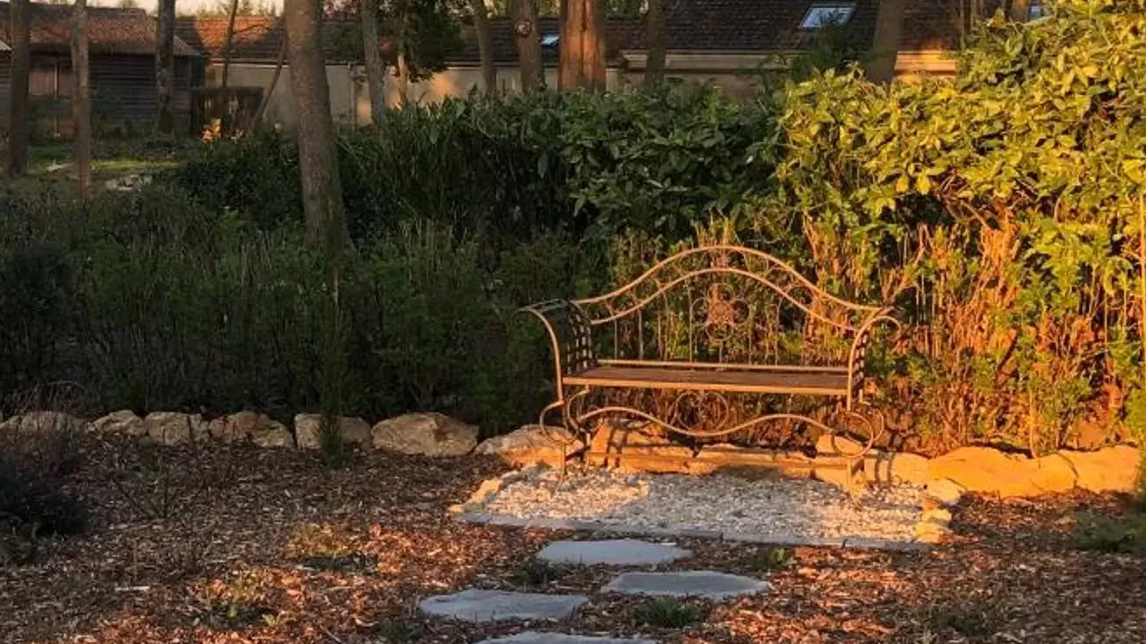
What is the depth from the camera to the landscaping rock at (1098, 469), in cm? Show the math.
Edges: (1065, 456), (1138, 450)
Physical size parallel to the image plane ≈ 28.7 cm
Size in the image = √((1138 - 1065)² + (456 - 450)²) = 73 px
Focal length ≈ 1710 px
Depth = focal length · physical size / size in the image = 1710 · 28.7 / 73 = 672.3 cm
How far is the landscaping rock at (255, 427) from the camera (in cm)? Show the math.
Edges: (208, 425), (291, 433)
Physical size parallel to the image plane ≈ 37.4 cm
Size in the image = √((291 - 208)² + (433 - 425)²) = 83 px
Depth = focal length · physical size / size in the image = 1710 · 37.4 / 83 = 770.5 cm
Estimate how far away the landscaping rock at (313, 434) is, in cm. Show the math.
Edges: (293, 432), (371, 434)
Physical size parallel to the image plane ≈ 34.6 cm
Size in the image = √((371 - 293)² + (434 - 432)²) = 78 px
Depth = focal length · physical size / size in the image = 1710 · 34.6 / 78 = 758.5 cm
